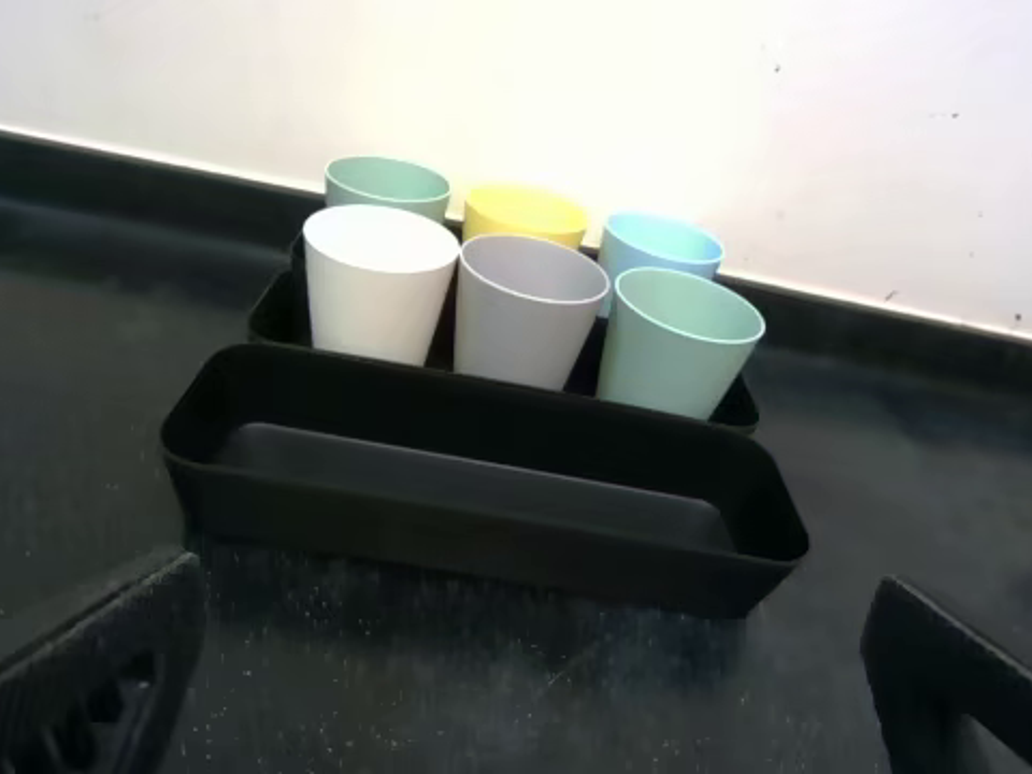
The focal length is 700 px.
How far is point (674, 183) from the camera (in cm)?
46.5
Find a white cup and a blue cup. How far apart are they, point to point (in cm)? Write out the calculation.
White cup: pixel (396, 246), depth ≈ 37.0 cm
Blue cup: pixel (689, 250), depth ≈ 43.4 cm
Offset across the image ≈ 17.3 cm
Depth offset = 43.4 - 37.0 = 6.4 cm
Total distance = √(offset across the image² + depth offset²) = √(17.3² + 6.4²) = 18.4 cm
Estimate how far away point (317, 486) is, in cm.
25.8
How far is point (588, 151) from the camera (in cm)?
46.5
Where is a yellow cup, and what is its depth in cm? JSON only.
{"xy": [497, 203], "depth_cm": 44.5}
